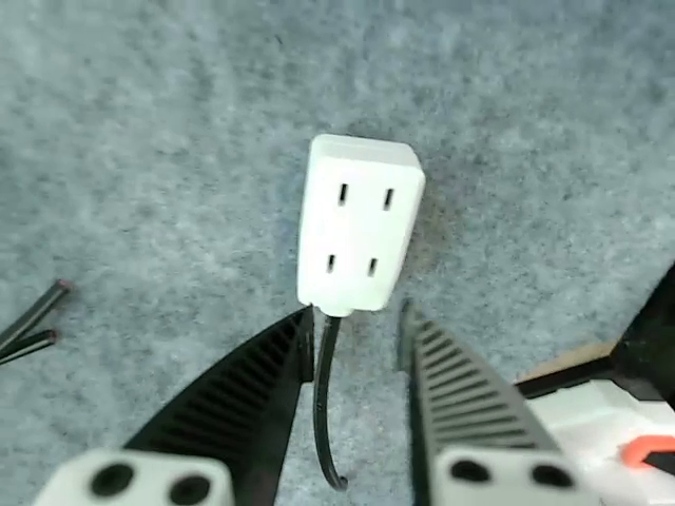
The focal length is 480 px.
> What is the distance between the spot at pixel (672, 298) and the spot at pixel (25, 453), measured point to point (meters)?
0.264 m.
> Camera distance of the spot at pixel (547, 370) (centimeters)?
19.9 cm.
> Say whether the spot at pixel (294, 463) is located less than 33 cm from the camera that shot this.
Yes.
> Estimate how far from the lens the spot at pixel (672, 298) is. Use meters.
0.177 m.
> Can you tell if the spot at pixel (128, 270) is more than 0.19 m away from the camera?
No.
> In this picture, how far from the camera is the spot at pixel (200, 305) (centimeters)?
16.2 cm.
